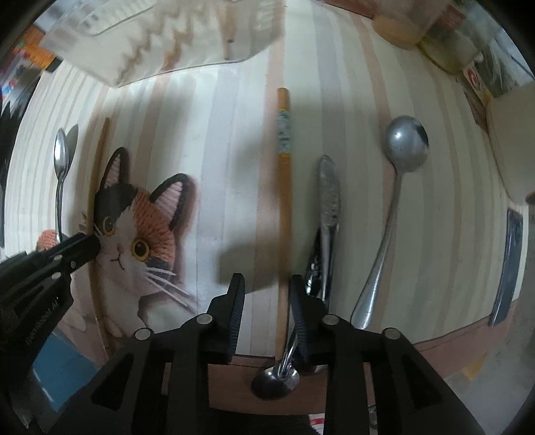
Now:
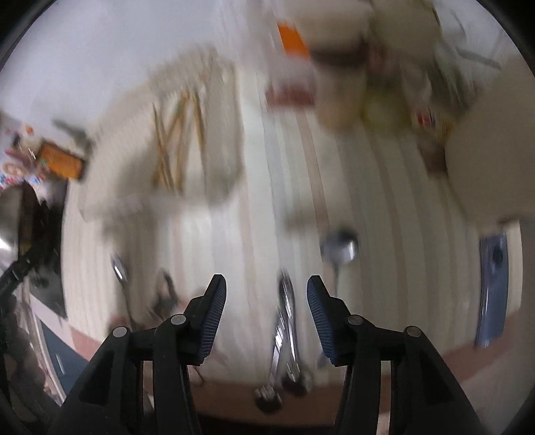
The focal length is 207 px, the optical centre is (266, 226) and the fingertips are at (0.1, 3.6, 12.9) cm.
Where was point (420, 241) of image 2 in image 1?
[471, 177]
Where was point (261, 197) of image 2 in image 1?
[305, 59]
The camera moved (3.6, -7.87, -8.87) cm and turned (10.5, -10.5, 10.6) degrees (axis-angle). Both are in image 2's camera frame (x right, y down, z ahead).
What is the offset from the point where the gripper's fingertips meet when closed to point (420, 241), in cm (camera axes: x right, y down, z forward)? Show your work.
Same point in image 1: (471, 177)
Lens distortion: too large to triangulate
Depth by eye ≈ 17.8 cm
Right of the camera ≈ 16.6 cm
Down from the camera ≈ 1.6 cm
Offset = (right, down, depth) − fingertips = (16.6, 1.6, 17.8) − (0.1, 3.6, 12.9) = (16.5, -2.0, 4.9) cm
Between the fingers? no
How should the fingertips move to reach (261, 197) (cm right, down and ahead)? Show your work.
Same point in image 1: (305, 59)
Lens distortion: too large to triangulate
Depth by eye ≈ 22.4 cm
Right of the camera = (x − centre x) × depth / focal length = (261 − 266) × 22.4 / 207 = -0.5 cm
Down from the camera = (y − centre y) × depth / focal length = (197 − 226) × 22.4 / 207 = -3.1 cm
Offset = (right, down, depth) − fingertips = (-0.5, -3.1, 22.4) − (0.1, 3.6, 12.9) = (-0.6, -6.7, 9.5) cm
Between the fingers? no
